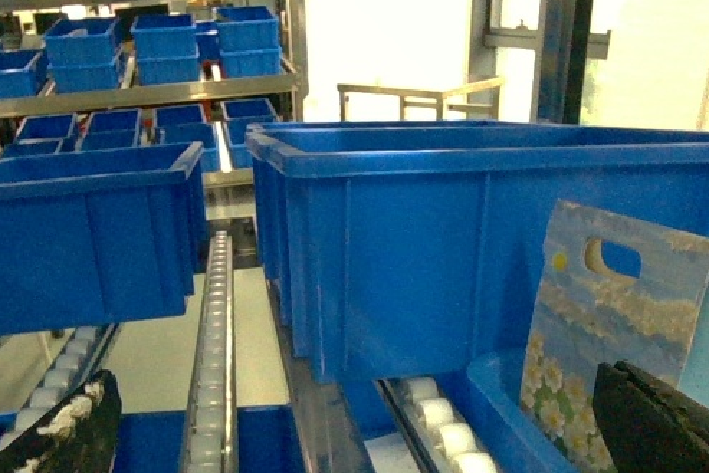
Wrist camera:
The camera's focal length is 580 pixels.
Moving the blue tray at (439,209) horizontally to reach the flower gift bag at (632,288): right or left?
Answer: right
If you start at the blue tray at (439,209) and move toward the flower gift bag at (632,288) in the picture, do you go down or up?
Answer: down
